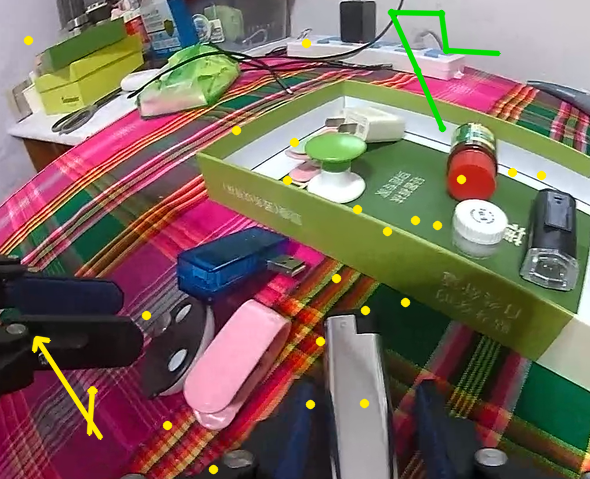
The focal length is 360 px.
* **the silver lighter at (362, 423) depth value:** 0.101m.
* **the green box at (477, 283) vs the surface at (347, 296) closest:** The green box at (477, 283).
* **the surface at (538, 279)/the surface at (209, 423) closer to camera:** The surface at (209, 423).
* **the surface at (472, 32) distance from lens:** 0.483m.
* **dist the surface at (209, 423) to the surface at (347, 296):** 0.079m.
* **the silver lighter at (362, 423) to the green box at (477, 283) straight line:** 0.064m.
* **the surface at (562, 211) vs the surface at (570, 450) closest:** The surface at (570, 450).
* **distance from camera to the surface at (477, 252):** 0.153m.
